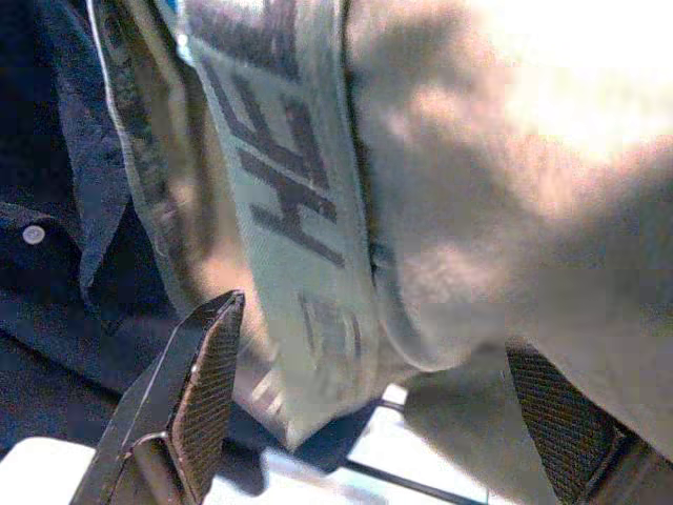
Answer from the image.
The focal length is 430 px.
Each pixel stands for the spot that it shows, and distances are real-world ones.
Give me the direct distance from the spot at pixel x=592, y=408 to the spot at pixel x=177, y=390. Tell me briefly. Close to 0.071 m.
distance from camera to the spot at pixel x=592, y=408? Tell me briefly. Depth: 0.070 m.
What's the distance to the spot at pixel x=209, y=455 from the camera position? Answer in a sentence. I'd estimate 0.081 m.
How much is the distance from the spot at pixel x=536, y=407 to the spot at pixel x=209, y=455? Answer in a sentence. It comes to 0.065 m.
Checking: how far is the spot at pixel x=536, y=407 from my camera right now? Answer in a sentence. I'd say 0.086 m.
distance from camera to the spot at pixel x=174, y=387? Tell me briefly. Somewhere near 0.076 m.
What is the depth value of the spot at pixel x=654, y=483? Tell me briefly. Depth: 0.072 m.
